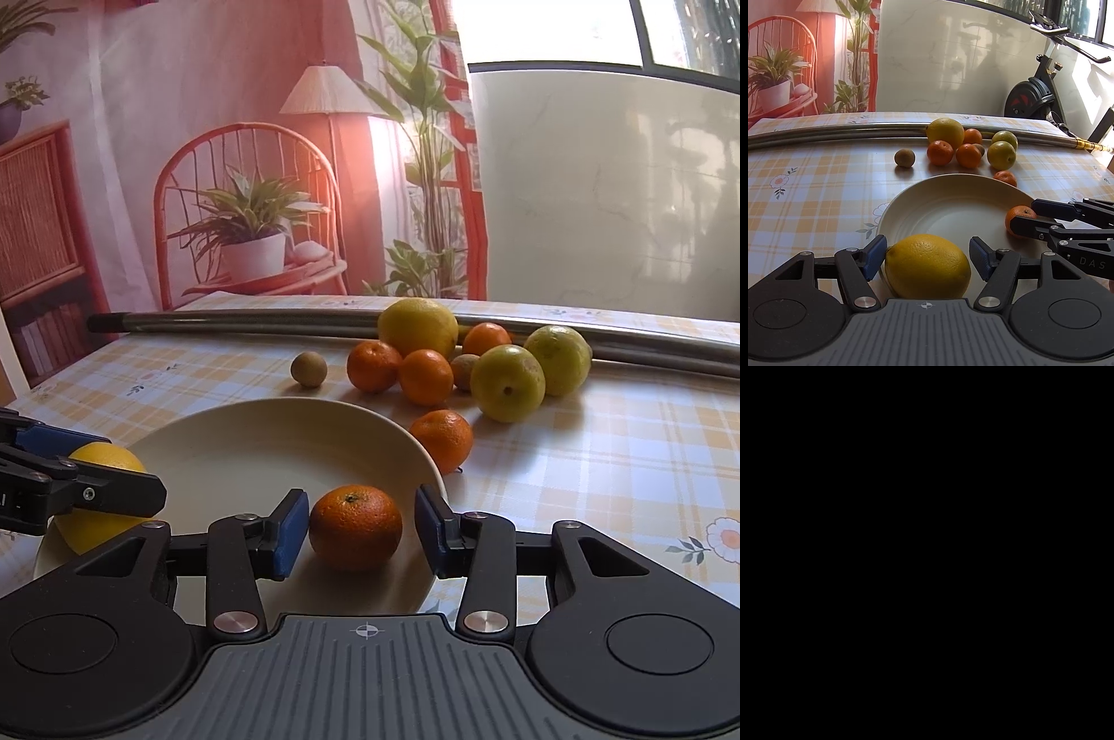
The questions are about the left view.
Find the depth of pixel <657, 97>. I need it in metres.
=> 0.874 metres
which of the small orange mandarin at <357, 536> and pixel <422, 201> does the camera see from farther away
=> Pixel <422, 201>
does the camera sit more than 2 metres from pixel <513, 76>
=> No
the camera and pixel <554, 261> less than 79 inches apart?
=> Yes
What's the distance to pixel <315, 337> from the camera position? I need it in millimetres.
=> 412 millimetres
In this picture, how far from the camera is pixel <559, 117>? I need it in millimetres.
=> 1051 millimetres
